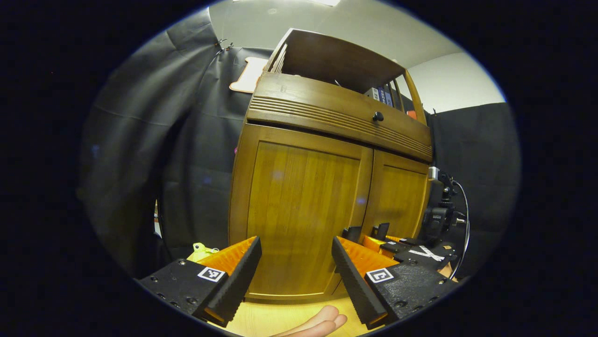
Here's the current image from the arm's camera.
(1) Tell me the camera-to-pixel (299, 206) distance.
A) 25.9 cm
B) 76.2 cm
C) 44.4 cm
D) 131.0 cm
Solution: A
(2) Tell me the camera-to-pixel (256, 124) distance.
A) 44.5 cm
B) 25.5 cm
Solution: B
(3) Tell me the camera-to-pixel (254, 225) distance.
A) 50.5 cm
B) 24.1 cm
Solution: B
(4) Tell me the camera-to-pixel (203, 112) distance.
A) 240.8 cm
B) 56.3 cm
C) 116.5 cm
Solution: B
